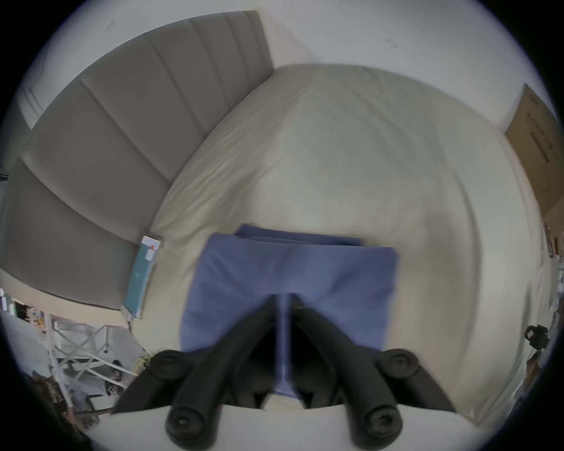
The spot at pixel (362, 218) appears at a camera distance of 22.4 cm.
The distance from the camera to the spot at pixel (182, 107) minus the distance to the spot at pixel (411, 334) comes out to 13.5 cm.
The actual distance between the spot at pixel (411, 334) and the spot at pixel (182, 107) is close to 60.1 cm.
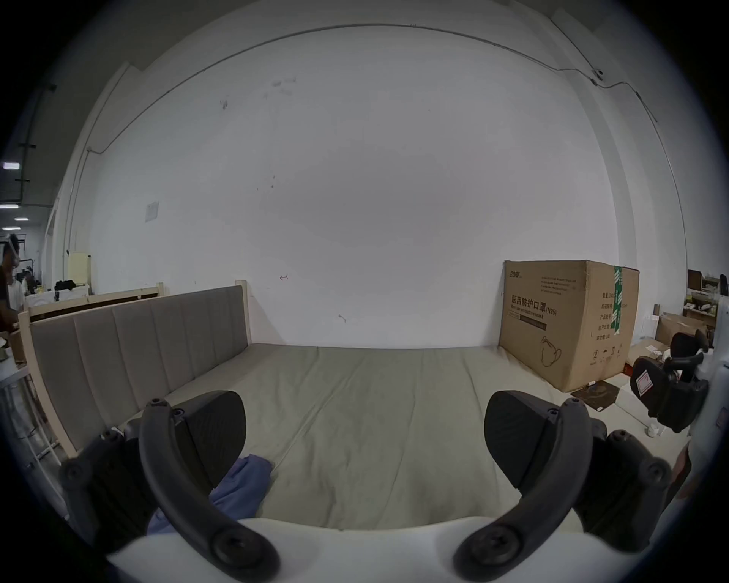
The spot at pixel (442, 199) appears at a camera distance of 104.7 cm.
The actual distance between the spot at pixel (293, 139) and the spot at pixel (442, 199) is close to 95.5 cm.
